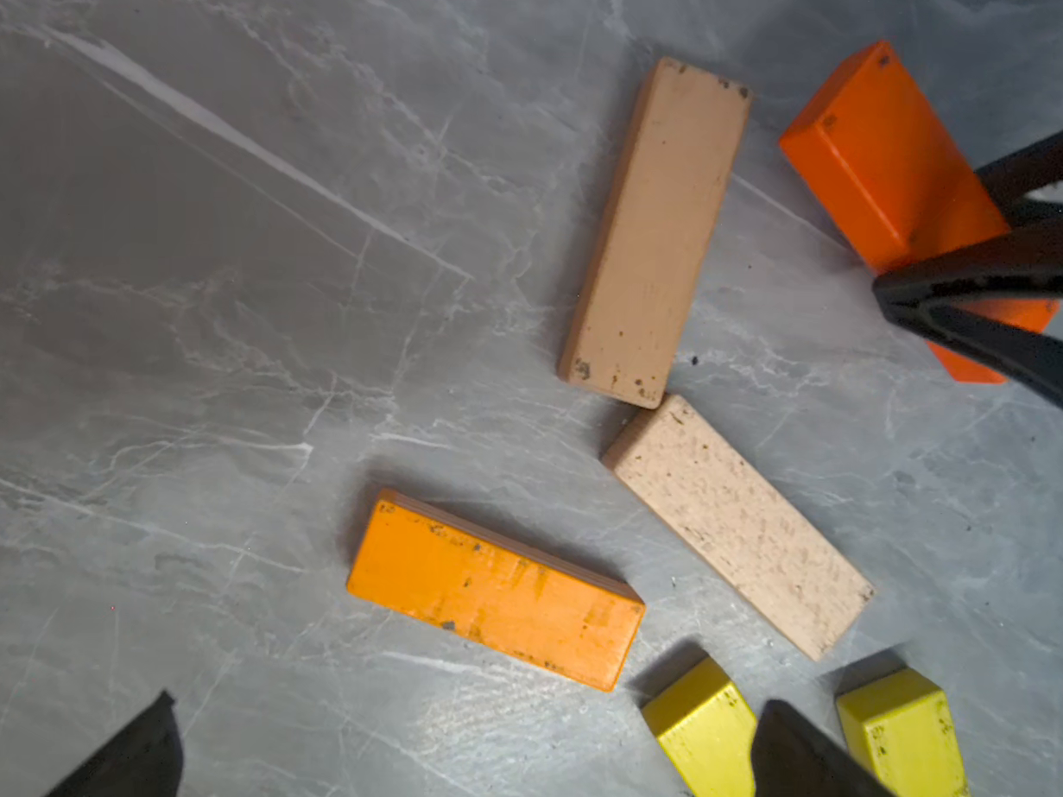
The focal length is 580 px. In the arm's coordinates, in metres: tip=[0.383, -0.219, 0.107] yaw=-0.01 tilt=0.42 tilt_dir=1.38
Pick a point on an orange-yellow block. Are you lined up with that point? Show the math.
Orange-yellow block: at (434, 568)
Where the gripper would land: (452, 577)
Offset right in the image ≈ -0.005 m
Offset up in the image ≈ 0.003 m
Image right, in the arm's axes = (cos(yaw), sin(yaw)) = (cos(-0.01), sin(-0.01)) = (1.000, -0.010)
Image up, in the arm's axes = (-sin(yaw), cos(yaw)) = (0.010, 1.000)
Move = offset right × image right + offset up × image up = -0.005 × (1.000, -0.010) + 0.003 × (0.010, 1.000) = (-0.005, 0.003) m
Target = tip + move = (0.383, -0.219) + (-0.005, 0.003) = (0.378, -0.216) m
Distance to move = √((-0.005)² + 0.003²) = 0.006 m
Lined up (within 0.02 m)? 0.006 < 0.02, so yes
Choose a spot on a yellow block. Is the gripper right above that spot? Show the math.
Yellow block: at (895, 715)
Where the gripper would land: (452, 577)
Offset right in the image ≈ 0.138 m
Offset up in the image ≈ -0.046 m
Image right, in the arm's axes = (cos(yaw), sin(yaw)) = (cos(-0.01), sin(-0.01)) = (1.000, -0.010)
Image up, in the arm's axes = (-sin(yaw), cos(yaw)) = (0.010, 1.000)
Move = offset right × image right + offset up × image up = 0.138 × (1.000, -0.010) + (-0.046) × (0.010, 1.000) = (0.138, -0.047) m
Target = tip + move = (0.383, -0.219) + (0.138, -0.047) = (0.521, -0.266) m
Distance to move = √(0.138² + (-0.047)²) = 0.146 m
Lined up (within 0.02 m)? 0.146 ≥ 0.02, so no
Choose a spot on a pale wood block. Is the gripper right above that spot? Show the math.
Pale wood block: at (676, 464)
Where the gripper would land: (452, 577)
Offset right in the image ≈ 0.066 m
Offset up in the image ≈ 0.031 m
Image right, in the arm's axes = (cos(yaw), sin(yaw)) = (cos(-0.01), sin(-0.01)) = (1.000, -0.010)
Image up, in the arm's axes = (-sin(yaw), cos(yaw)) = (0.010, 1.000)
Move = offset right × image right + offset up × image up = 0.066 × (1.000, -0.010) + 0.031 × (0.010, 1.000) = (0.066, 0.030) m
Target = tip + move = (0.383, -0.219) + (0.066, 0.030) = (0.449, -0.189) m
Distance to move = √(0.066² + 0.030²) = 0.072 m
Lined up (within 0.02 m)? 0.072 ≥ 0.02, so no
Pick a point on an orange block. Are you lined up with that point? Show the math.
Orange block: at (866, 143)
Where the gripper would land: (452, 577)
Offset right in the image ≈ 0.105 m
Offset up in the image ≈ 0.110 m
Image right, in the arm's axes = (cos(yaw), sin(yaw)) = (cos(-0.01), sin(-0.01)) = (1.000, -0.010)
Image up, in the arm's axes = (-sin(yaw), cos(yaw)) = (0.010, 1.000)
Move = offset right × image right + offset up × image up = 0.105 × (1.000, -0.010) + 0.110 × (0.010, 1.000) = (0.106, 0.109) m
Target = tip + move = (0.383, -0.219) + (0.106, 0.109) = (0.489, -0.110) m
Distance to move = √(0.106² + 0.109²) = 0.152 m
Lined up (within 0.02 m)? 0.152 ≥ 0.02, so no
